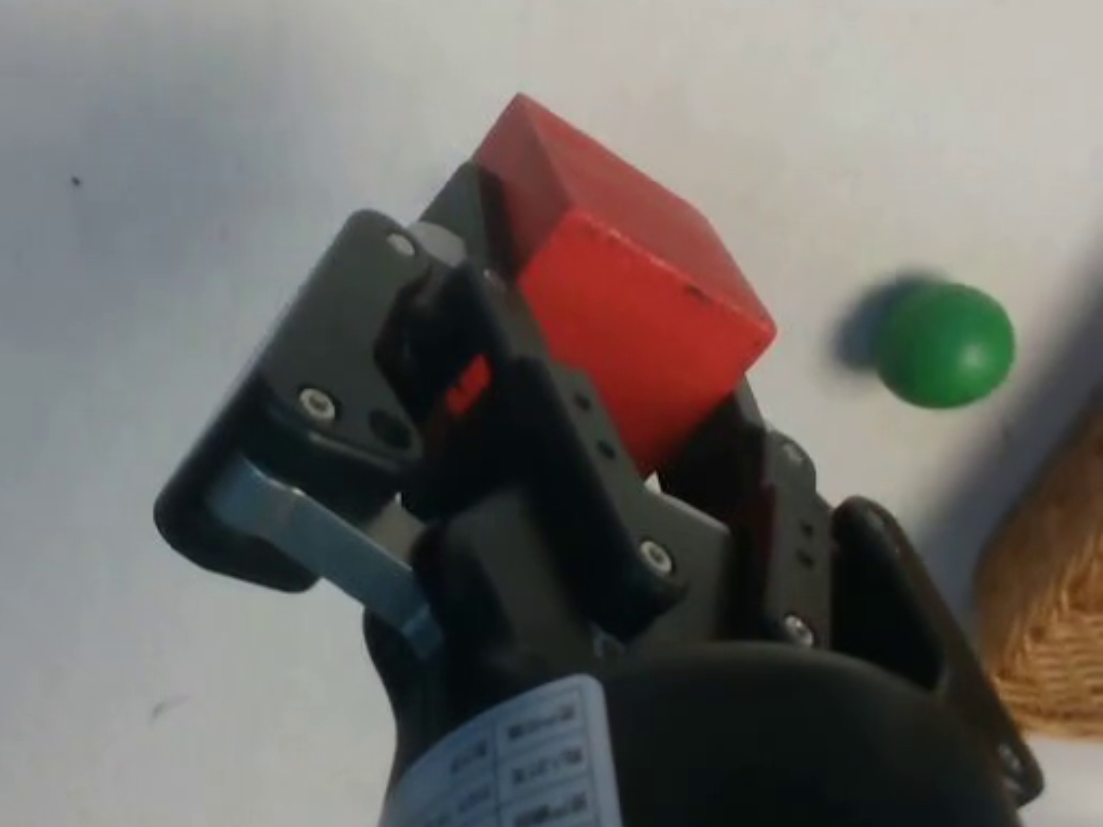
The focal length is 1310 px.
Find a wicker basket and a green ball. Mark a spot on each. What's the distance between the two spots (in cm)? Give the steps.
Wicker basket: at (1043, 588), depth ≈ 48.6 cm
Green ball: at (944, 340), depth ≈ 42.7 cm
Difference across the image ≈ 10.4 cm
Depth difference = 48.6 − 42.7 = 5.9 cm
Total distance = √(difference across the image² + depth difference²) = √(10.4² + 5.9²) = 12.0 cm
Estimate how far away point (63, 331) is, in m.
0.395
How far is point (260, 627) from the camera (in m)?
0.491
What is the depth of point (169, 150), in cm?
36.5
